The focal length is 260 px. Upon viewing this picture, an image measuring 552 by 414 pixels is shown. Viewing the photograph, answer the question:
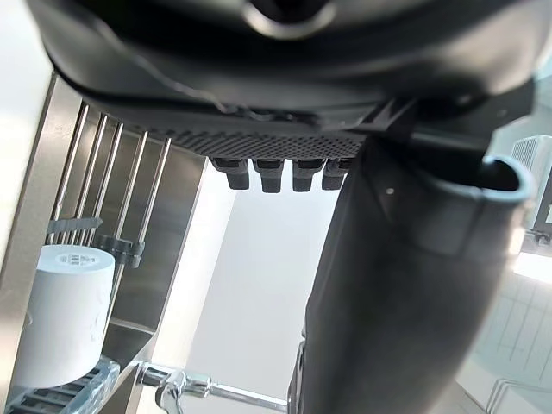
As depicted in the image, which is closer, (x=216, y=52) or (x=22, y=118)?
(x=216, y=52)

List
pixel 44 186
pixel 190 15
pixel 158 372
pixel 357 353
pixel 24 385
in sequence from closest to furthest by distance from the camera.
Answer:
pixel 190 15 < pixel 357 353 < pixel 44 186 < pixel 24 385 < pixel 158 372

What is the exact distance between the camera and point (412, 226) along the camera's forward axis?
0.156ft

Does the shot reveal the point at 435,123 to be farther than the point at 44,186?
No

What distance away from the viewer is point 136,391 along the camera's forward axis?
0.473 metres

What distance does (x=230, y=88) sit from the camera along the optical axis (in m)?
0.047

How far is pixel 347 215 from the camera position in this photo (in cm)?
5.9

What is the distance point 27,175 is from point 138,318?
0.433 m

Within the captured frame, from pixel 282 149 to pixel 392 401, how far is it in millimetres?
73

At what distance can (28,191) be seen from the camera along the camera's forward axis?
147 mm

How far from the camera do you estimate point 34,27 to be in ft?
0.398

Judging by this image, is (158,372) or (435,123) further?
(158,372)

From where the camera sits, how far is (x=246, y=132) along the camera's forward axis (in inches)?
2.58

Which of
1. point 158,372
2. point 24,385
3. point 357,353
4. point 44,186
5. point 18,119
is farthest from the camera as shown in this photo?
point 158,372

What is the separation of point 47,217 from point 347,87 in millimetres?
207

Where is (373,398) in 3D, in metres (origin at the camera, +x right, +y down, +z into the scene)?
(0.020, 0.042, 0.061)

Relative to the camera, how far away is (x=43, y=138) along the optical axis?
14.7 cm

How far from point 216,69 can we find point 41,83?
161 millimetres

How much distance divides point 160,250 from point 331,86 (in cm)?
51.9

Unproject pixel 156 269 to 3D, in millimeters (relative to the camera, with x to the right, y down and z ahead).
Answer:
(-254, 92, 493)

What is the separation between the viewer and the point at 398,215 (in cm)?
4.9

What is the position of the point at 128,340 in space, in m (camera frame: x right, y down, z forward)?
(-0.282, 0.207, 0.450)

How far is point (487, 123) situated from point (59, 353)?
343mm
